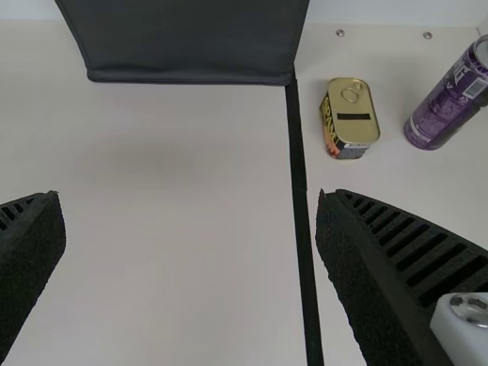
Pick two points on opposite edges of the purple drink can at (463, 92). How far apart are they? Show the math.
True size ~ 5.4 cm
Edge pixels: (447, 73), (479, 110)
Size in the image = sqrt((479 - 447)**2 + (110 - 73)**2) = 49 px
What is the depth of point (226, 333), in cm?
40.0
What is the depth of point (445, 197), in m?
0.47
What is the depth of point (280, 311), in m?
0.41
